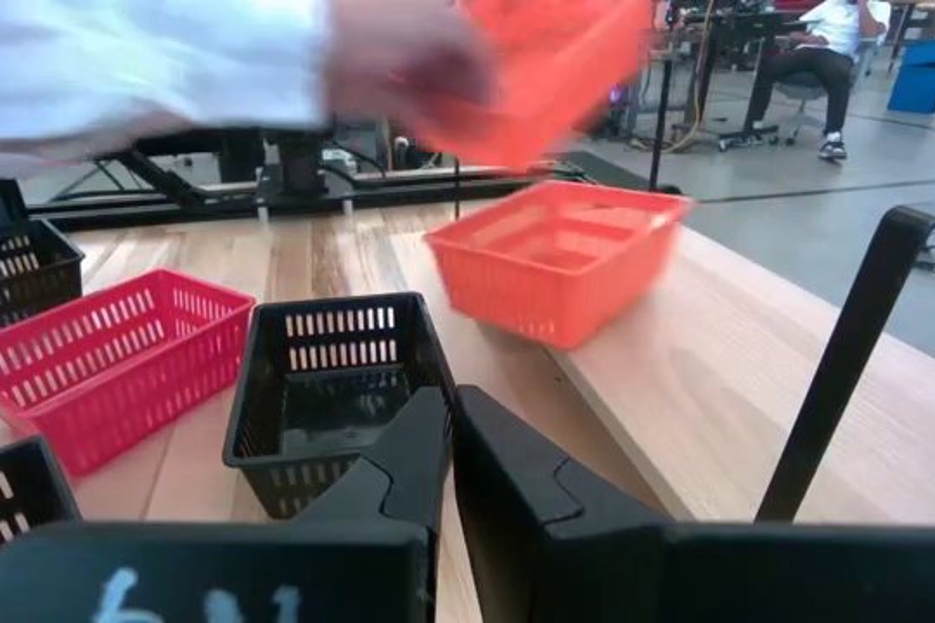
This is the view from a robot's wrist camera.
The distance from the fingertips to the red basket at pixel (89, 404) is 0.280 m.
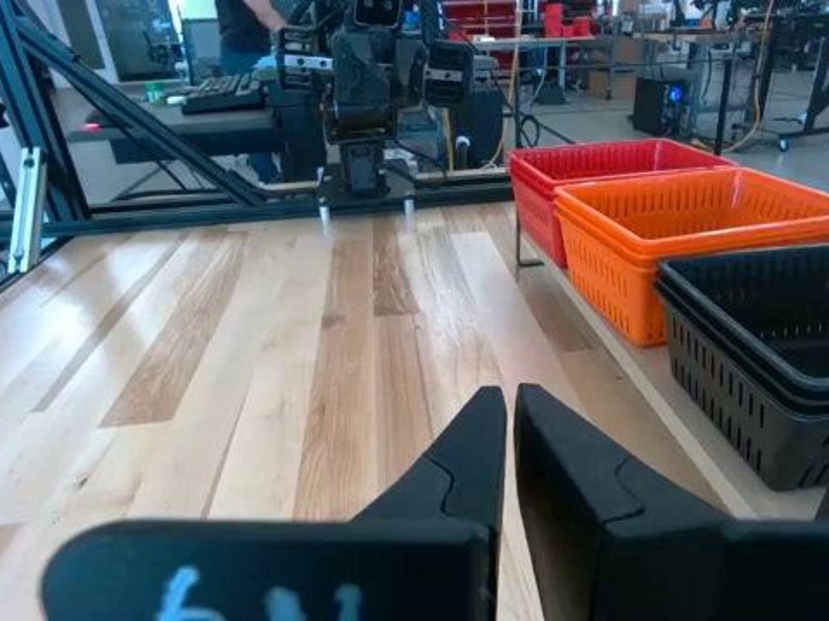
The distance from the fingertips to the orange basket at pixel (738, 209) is 0.407 m.
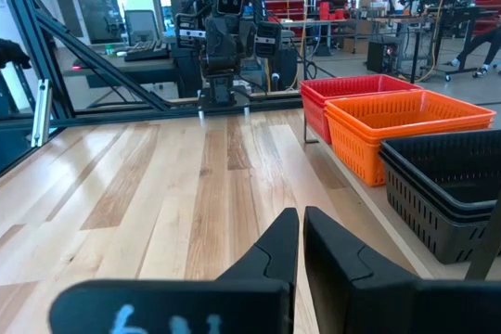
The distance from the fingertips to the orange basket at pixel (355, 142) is 0.255 m.
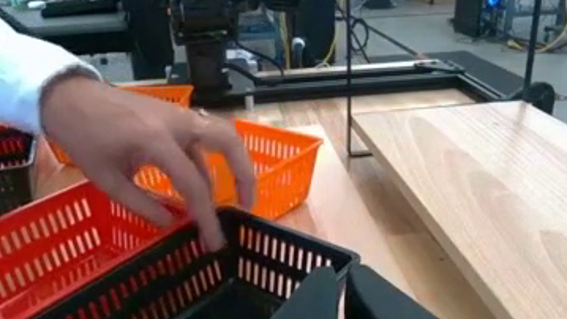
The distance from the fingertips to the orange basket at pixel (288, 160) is 0.351 m.
